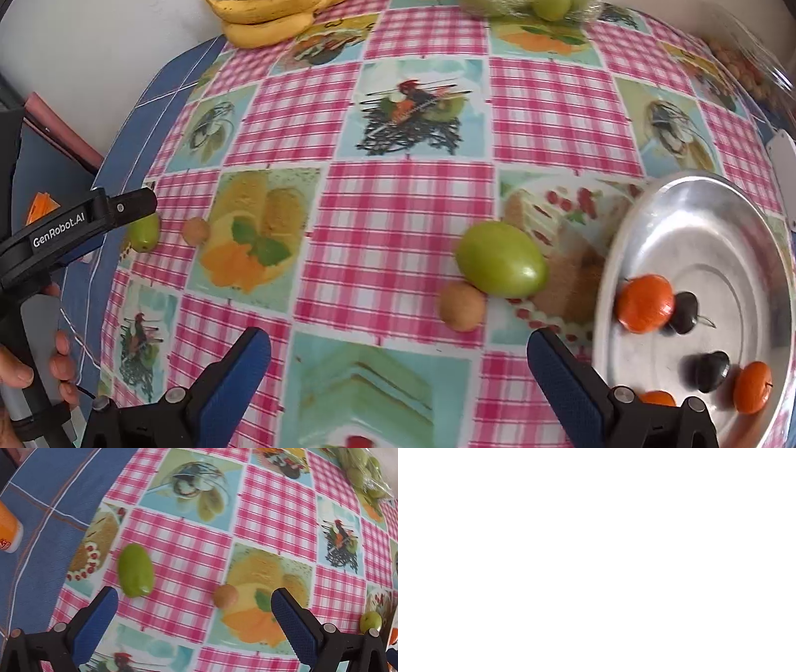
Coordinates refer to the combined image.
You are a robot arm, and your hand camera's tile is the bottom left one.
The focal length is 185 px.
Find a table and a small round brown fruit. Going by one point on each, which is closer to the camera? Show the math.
Table: at (274, 503), depth ≈ 24.1 cm
Small round brown fruit: at (225, 595), depth ≈ 16.8 cm
Compare the depths: 16.8 < 24.1
Closer: small round brown fruit
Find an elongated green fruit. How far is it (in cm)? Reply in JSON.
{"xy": [136, 570], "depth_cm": 16.3}
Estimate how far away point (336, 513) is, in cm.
24.5
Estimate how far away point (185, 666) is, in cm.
15.3
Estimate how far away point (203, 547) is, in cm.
20.8
